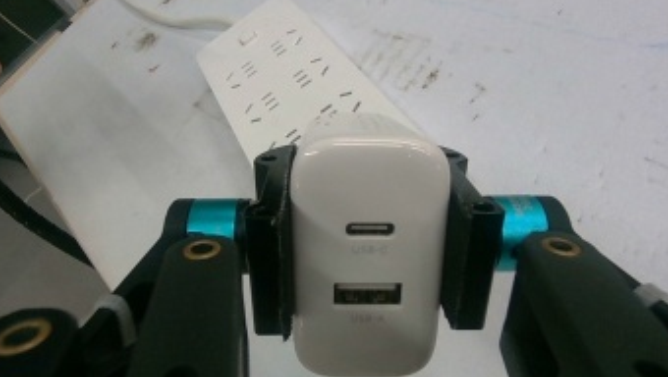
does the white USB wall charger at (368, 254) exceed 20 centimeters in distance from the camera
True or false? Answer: False
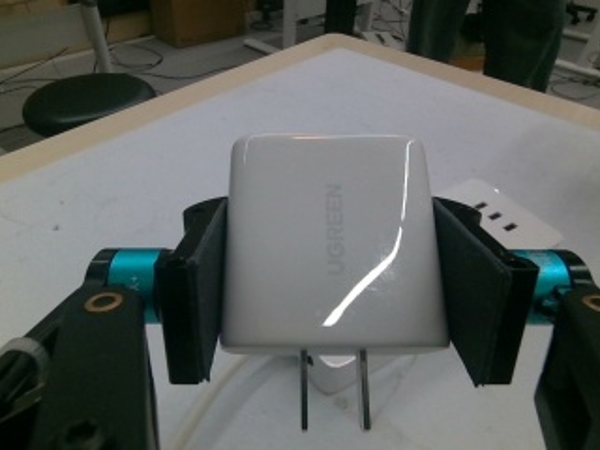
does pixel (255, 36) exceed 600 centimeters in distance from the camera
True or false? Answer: False
